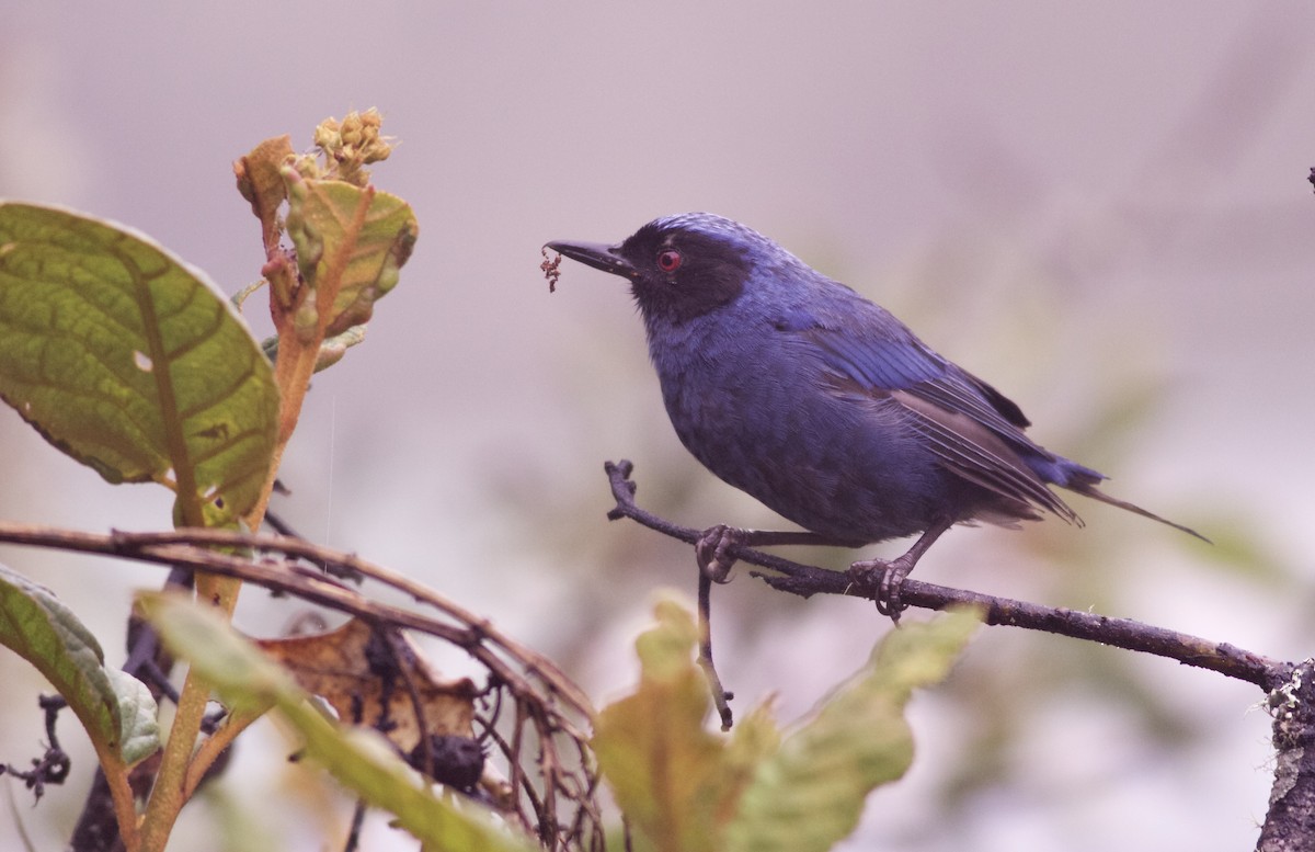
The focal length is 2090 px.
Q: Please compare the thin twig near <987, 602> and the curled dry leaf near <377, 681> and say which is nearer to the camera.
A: curled dry leaf
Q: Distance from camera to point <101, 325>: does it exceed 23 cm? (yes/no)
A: yes
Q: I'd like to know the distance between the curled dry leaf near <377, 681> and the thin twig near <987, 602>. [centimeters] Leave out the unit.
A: 13.3
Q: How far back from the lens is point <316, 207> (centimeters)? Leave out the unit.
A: 36.3
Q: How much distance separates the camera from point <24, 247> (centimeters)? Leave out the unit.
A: 35.0
